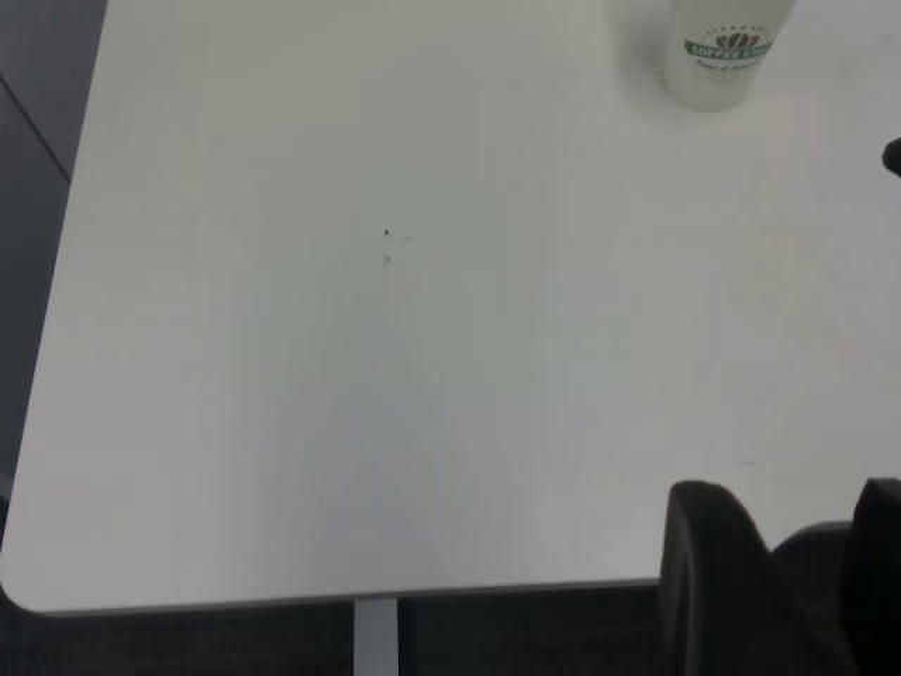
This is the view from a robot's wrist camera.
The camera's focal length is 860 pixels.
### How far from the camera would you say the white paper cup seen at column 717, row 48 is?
0.547 metres

